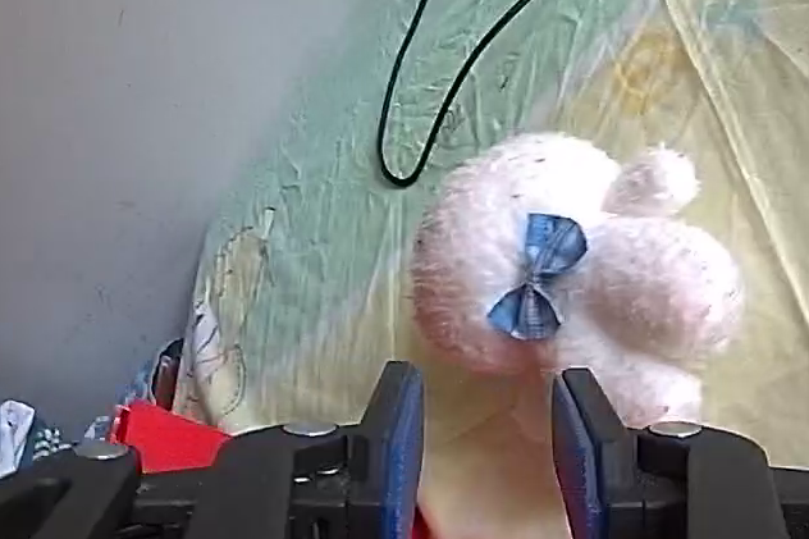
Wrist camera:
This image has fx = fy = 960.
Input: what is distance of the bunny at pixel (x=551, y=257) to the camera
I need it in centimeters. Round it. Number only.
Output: 28
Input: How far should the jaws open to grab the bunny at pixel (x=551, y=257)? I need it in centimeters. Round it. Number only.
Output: 7
